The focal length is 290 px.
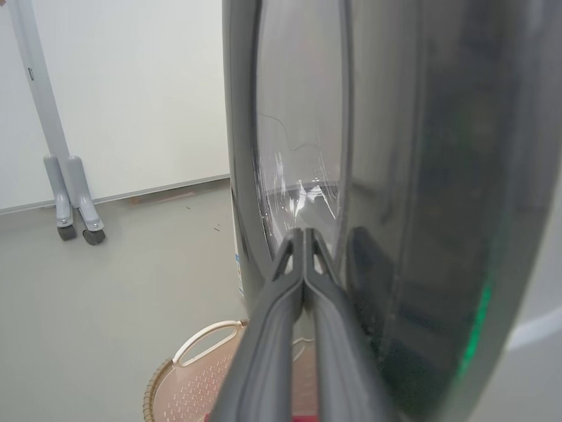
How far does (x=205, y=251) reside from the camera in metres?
0.94

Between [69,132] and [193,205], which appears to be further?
[193,205]

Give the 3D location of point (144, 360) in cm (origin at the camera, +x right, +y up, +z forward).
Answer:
(-27.5, -29.9, 55.2)

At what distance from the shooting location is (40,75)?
91.1cm

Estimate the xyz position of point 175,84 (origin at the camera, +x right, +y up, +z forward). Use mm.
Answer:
(-404, 479, 1135)

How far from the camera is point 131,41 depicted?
102.0 cm

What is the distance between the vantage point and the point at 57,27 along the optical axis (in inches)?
35.48

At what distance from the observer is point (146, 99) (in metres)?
1.09

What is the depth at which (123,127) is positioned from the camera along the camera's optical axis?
106.5 centimetres

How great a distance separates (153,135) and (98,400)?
91.7 cm

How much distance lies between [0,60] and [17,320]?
77.9 cm

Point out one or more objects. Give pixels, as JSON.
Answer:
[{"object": "door", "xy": [433, 234]}, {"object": "glass", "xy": [298, 118]}]

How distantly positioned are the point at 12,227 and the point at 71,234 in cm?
36.6

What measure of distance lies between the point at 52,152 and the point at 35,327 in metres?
0.63

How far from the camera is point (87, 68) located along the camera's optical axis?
3.175 feet

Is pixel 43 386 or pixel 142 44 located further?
pixel 142 44

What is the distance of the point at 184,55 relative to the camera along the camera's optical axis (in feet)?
3.71

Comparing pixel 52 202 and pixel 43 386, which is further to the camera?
pixel 52 202
